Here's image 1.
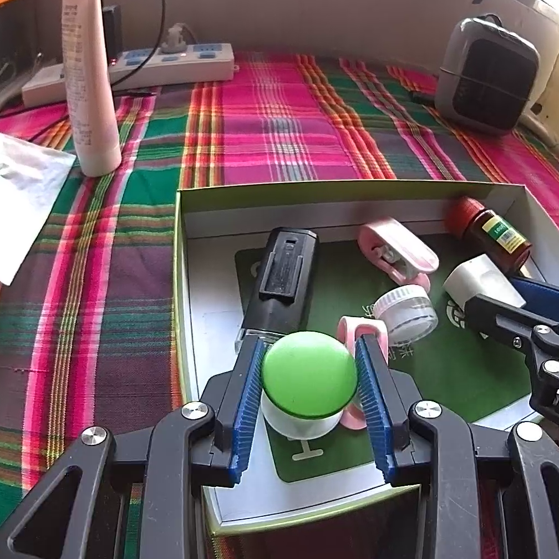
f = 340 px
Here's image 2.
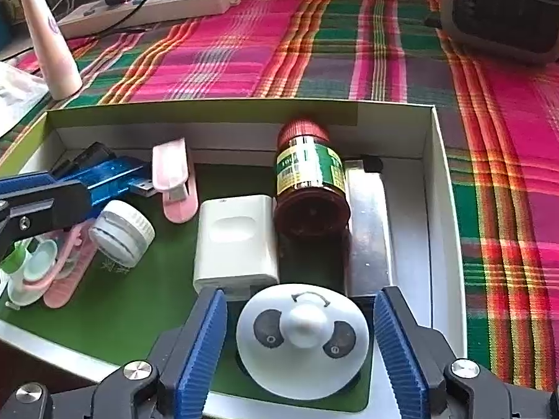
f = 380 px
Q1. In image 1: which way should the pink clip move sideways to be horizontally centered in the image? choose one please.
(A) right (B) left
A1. (B)

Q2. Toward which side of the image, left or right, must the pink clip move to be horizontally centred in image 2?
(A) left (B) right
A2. (B)

